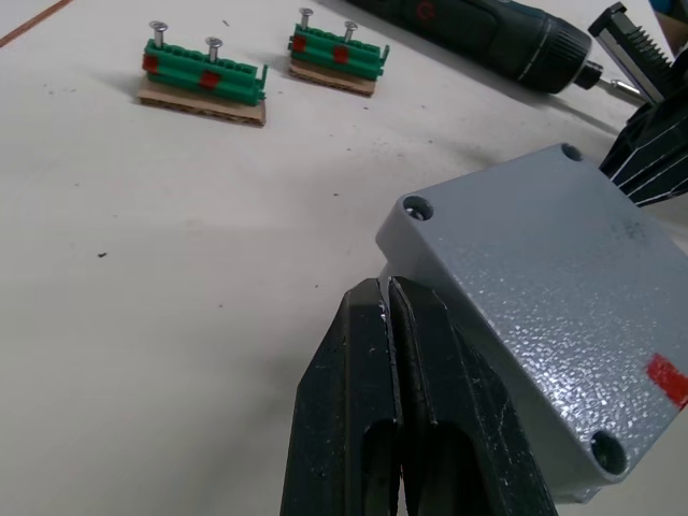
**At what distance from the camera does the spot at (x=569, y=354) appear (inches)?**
3.5 inches

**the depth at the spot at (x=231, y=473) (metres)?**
0.103 metres

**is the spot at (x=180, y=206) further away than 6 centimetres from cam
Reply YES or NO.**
YES

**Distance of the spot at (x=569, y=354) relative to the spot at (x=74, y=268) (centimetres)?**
13.0 centimetres

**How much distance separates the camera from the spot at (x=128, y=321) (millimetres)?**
116 millimetres

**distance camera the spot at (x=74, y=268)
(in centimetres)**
11.9 centimetres

